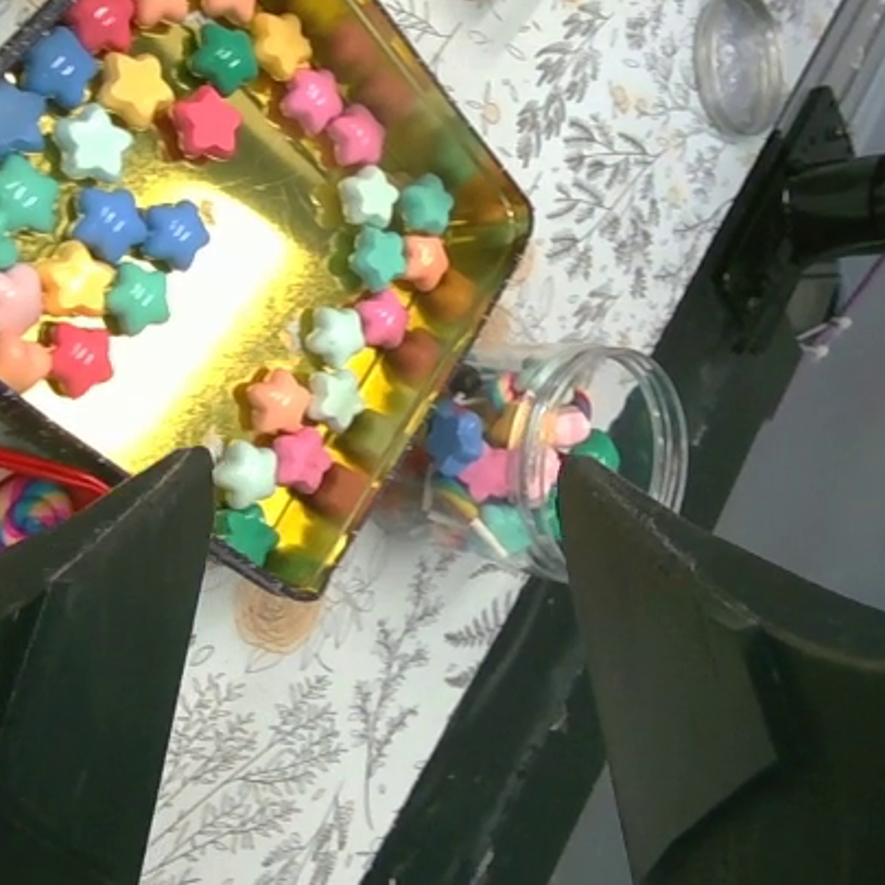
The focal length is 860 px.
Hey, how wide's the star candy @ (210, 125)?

23 mm or so.

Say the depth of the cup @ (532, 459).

Maybe 291 mm.

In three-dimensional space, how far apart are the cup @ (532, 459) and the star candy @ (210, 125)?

Close to 154 mm.

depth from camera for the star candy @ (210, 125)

That's 281 mm.

